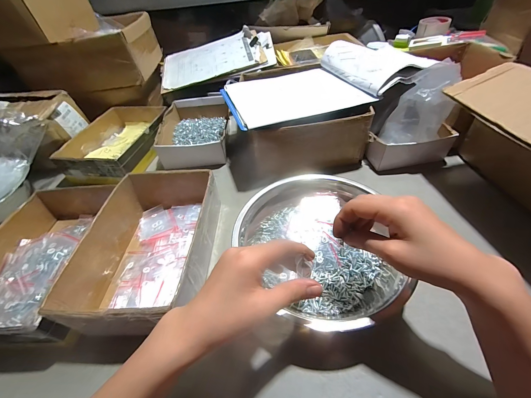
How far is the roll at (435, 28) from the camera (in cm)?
80.3
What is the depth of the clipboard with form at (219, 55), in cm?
74.1
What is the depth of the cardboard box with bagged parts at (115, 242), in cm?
37.8
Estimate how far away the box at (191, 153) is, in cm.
63.5
